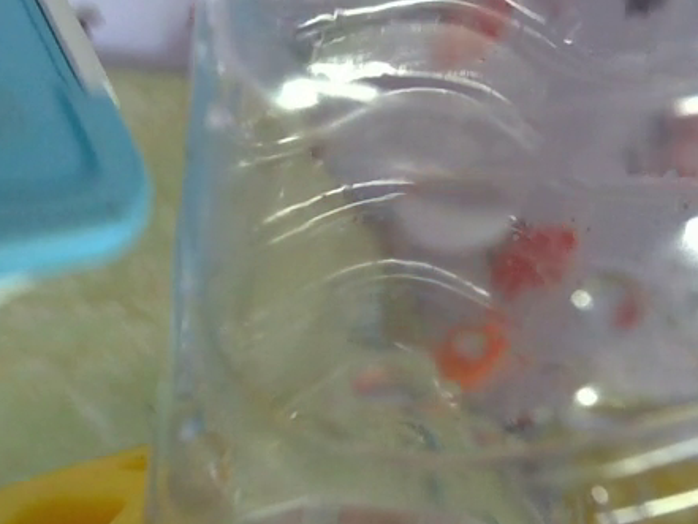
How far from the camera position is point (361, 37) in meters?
0.194

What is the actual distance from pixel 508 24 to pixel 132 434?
34.7 centimetres

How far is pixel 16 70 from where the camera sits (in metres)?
0.257

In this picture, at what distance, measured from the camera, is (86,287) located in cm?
44.3

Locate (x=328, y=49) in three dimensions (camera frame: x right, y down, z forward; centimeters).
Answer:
(-0.6, -6.7, 19.4)

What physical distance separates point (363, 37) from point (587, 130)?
7.6cm

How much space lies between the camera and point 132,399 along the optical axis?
1.400ft

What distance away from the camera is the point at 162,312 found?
47.8cm

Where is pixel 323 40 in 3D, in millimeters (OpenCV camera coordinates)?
(-8, -70, 195)

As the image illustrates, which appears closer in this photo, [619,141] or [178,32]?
[619,141]

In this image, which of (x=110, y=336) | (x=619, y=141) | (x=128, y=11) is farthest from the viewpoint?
(x=128, y=11)

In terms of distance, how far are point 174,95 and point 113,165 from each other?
1.233 feet

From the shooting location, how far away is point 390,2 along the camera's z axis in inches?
7.63

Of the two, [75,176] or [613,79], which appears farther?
[75,176]

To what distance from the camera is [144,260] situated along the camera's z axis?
49.0cm

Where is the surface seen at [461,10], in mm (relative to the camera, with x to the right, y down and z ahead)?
(36, -80, 192)

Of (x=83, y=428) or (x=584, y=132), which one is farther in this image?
(x=83, y=428)

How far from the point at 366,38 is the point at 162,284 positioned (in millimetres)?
343

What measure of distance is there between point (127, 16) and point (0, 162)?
0.374m

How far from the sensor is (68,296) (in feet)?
1.410

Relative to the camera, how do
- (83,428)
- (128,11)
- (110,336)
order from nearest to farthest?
(83,428)
(110,336)
(128,11)

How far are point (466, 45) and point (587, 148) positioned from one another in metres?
0.050

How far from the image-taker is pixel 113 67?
57.2 cm
